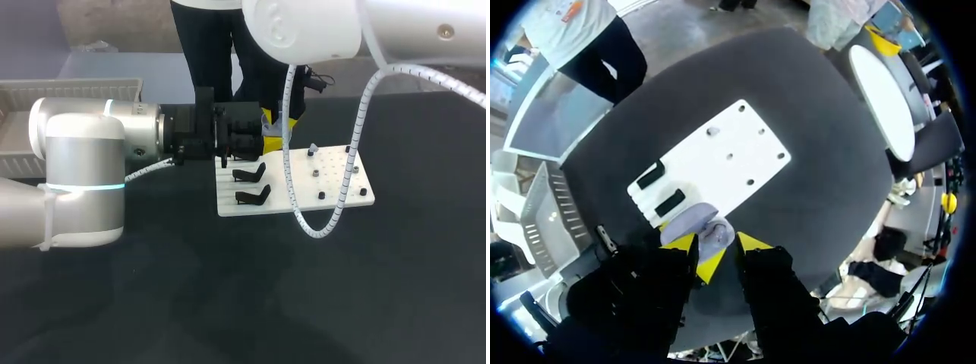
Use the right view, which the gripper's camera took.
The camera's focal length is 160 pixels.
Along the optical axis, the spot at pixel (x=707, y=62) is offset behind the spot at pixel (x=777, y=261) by 9.1 inches.
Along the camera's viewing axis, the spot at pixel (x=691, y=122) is 11.8 inches out.
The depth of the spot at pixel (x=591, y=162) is 11.0 inches.
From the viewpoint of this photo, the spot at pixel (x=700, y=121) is 11.8 inches away.
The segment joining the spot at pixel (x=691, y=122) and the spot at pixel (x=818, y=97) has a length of 12.5 inches.
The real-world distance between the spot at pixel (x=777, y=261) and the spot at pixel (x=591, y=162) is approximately 15.8 inches.
